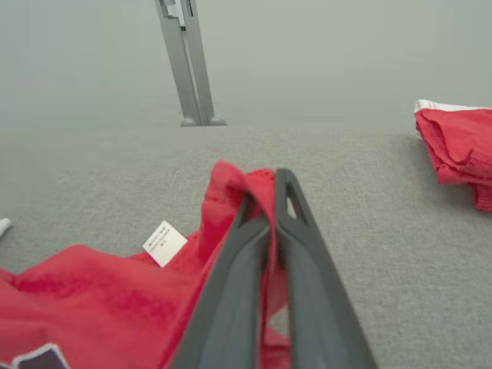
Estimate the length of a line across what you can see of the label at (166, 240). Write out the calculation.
True size ≈ 2.7 cm
Endpoints: (152, 257), (176, 230)
Size in pixels = √((176 - 152)² + (257 - 230)²) = 36 px
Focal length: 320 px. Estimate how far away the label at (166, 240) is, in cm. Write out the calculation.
Distance = focal length × true size / size in pixels = 320 × 2.7 / 36 = 24.0 cm
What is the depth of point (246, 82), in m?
0.708
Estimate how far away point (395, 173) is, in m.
0.321
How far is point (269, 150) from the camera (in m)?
0.371
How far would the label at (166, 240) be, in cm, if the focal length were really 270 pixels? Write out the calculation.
Distance = focal length × true size / size in pixels = 270 × 2.7 / 36 = 20.2 cm
